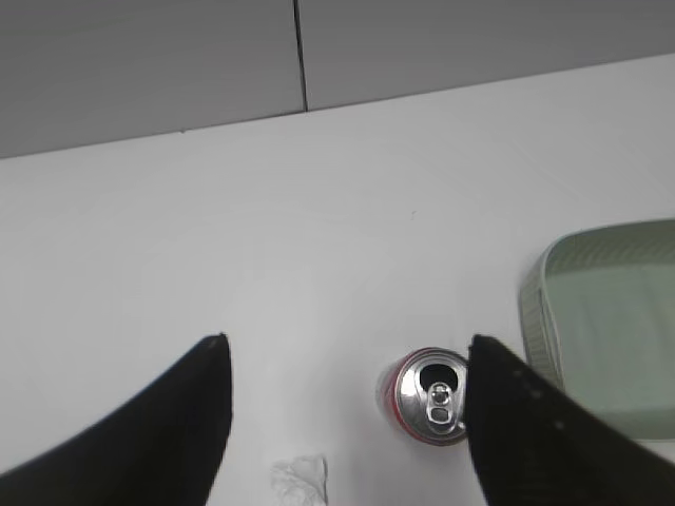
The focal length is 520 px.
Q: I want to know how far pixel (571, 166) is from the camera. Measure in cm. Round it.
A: Roughly 51cm.
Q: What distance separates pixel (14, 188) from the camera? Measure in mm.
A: The camera is 502mm from pixel (14, 188).
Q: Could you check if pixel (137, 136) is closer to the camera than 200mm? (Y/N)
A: N
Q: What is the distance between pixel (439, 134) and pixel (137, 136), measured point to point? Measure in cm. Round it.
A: Somewhere around 30cm.
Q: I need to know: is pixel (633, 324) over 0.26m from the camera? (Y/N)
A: Y
